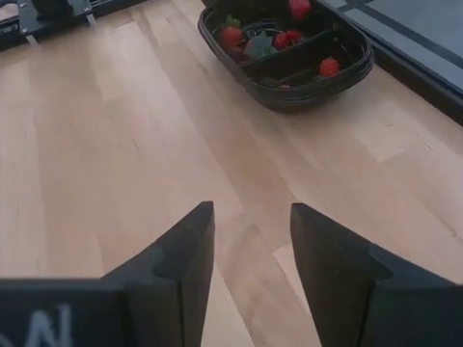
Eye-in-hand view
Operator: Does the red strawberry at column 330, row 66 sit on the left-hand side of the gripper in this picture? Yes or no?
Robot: No.
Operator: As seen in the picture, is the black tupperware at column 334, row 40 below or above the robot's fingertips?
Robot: Above.
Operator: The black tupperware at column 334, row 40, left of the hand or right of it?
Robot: right
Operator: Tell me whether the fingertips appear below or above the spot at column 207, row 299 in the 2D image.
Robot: Above.
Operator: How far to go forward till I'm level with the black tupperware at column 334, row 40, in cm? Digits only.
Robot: 32.8
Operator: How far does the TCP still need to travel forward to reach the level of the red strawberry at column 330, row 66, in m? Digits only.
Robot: 0.301
